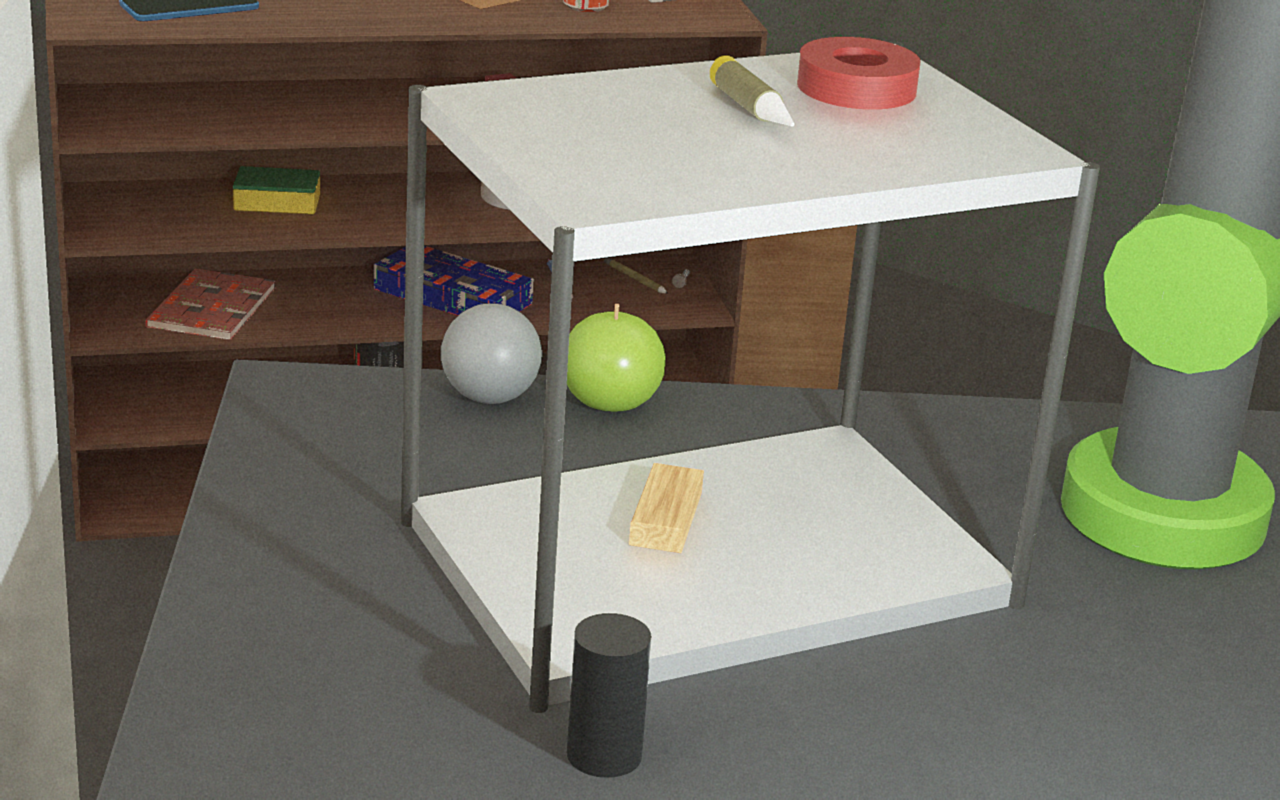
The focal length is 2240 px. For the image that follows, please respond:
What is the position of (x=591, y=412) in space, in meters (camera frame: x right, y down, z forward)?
(-0.032, 0.008, 1.501)

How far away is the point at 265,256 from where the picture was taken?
3110mm

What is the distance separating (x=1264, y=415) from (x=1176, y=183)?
0.316m

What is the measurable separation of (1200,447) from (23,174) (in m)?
0.758

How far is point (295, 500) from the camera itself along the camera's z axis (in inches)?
54.09

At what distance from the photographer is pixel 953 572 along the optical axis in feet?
4.324

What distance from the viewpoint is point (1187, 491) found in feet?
4.503

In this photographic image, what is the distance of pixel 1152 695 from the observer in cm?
124.8

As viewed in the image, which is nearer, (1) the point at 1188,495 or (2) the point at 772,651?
(2) the point at 772,651

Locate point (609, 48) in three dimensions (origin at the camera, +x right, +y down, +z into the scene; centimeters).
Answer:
(-4.2, -48.4, 308.5)

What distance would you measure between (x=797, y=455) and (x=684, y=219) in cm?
36.6

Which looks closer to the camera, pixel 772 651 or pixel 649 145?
pixel 649 145

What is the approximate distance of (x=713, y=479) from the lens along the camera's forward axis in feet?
4.585

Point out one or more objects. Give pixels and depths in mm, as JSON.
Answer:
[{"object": "ball", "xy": [491, 353], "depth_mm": 1461}]

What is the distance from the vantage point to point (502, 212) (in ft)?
9.842

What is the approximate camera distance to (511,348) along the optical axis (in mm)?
1465

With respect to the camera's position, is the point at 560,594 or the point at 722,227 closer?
the point at 722,227

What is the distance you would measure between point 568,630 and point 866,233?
1.118ft
